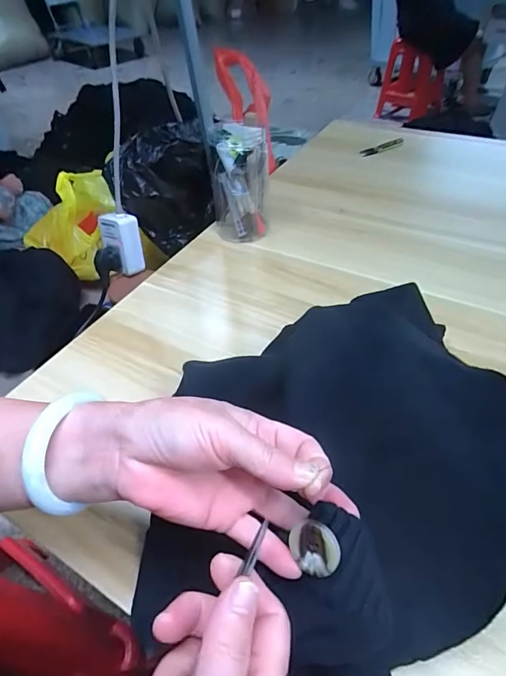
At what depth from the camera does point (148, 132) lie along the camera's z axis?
600mm

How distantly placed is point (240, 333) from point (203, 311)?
0.206ft

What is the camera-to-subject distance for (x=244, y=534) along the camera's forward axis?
22.7 centimetres

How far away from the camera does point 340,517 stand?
21.4cm

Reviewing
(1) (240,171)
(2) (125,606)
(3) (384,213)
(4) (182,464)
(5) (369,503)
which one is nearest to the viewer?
(4) (182,464)

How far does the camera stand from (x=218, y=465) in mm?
208

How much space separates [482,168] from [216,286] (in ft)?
1.781

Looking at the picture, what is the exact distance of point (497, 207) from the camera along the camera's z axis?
0.647m

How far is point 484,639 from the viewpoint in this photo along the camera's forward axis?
27.9 cm

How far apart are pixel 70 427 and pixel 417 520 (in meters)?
0.212

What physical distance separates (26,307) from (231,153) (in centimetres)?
44.0

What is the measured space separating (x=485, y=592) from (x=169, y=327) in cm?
40.0

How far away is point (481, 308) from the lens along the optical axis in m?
0.501

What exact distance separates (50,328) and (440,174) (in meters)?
0.741

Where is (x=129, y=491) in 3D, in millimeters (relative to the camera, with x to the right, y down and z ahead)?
(-62, 78, 208)

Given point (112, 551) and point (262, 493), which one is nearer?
point (262, 493)

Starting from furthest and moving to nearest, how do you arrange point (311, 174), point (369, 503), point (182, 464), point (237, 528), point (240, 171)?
1. point (311, 174)
2. point (240, 171)
3. point (369, 503)
4. point (237, 528)
5. point (182, 464)

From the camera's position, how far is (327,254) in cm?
60.2

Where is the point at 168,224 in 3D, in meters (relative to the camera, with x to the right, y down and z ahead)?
(-0.137, -0.183, 0.658)

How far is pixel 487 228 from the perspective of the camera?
61.7 cm

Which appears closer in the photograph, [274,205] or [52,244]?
[274,205]

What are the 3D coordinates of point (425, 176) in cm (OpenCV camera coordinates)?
(31.0, -29.1, 74.1)
